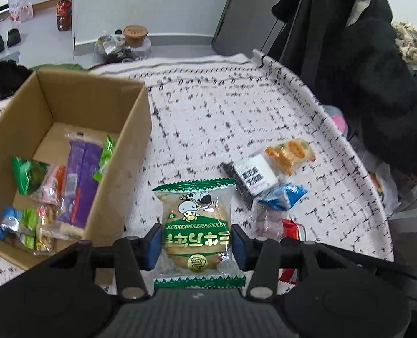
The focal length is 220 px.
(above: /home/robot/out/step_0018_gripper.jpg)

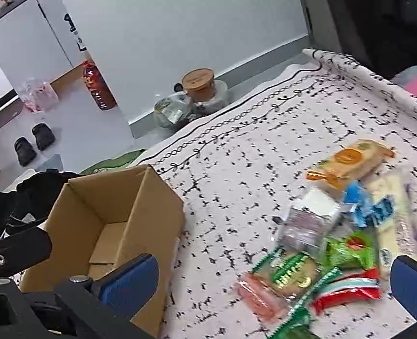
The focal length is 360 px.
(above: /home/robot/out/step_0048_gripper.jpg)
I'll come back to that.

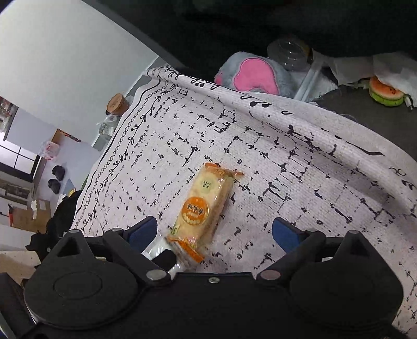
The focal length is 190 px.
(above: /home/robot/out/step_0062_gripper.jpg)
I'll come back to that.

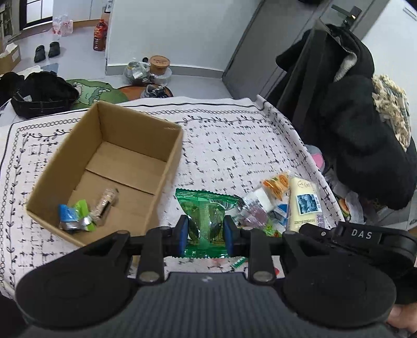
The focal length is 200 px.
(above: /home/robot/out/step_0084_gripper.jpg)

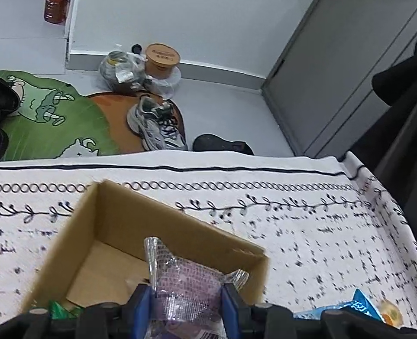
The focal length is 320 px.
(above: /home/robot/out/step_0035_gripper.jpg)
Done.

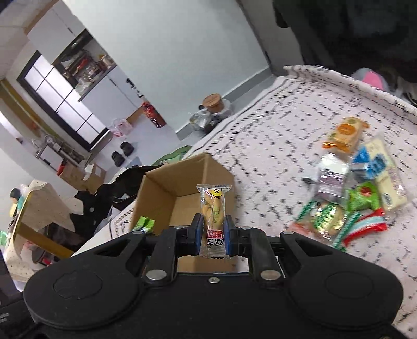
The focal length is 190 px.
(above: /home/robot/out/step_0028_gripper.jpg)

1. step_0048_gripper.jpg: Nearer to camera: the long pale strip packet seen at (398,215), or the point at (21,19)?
the long pale strip packet seen at (398,215)
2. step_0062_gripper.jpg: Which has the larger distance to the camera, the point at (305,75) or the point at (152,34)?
the point at (305,75)
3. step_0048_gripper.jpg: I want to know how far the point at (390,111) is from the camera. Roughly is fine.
around 45 cm
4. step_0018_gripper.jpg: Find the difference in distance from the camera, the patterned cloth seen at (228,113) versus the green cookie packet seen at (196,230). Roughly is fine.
around 22 cm
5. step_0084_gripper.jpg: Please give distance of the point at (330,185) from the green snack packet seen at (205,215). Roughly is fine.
around 52 cm
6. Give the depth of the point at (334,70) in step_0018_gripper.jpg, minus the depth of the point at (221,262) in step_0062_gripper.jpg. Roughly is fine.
16 cm
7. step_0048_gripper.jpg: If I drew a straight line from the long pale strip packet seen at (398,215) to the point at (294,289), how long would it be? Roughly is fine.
around 12 cm
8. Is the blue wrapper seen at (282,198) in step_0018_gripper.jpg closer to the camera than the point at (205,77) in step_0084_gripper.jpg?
yes
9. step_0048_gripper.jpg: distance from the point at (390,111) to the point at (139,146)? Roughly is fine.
around 123 cm
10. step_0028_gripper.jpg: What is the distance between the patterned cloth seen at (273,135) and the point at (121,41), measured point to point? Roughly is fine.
around 117 cm
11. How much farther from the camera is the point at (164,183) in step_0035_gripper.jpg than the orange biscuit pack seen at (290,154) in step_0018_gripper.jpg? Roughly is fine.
9 cm
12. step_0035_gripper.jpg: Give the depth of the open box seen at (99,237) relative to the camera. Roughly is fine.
around 30 cm
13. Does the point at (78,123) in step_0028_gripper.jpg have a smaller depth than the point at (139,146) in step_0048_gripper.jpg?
no
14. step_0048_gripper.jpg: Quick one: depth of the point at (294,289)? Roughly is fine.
around 33 cm
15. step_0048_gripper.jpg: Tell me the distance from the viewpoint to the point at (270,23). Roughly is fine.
around 151 cm
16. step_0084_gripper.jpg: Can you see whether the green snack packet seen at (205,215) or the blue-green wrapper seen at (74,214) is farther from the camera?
the blue-green wrapper
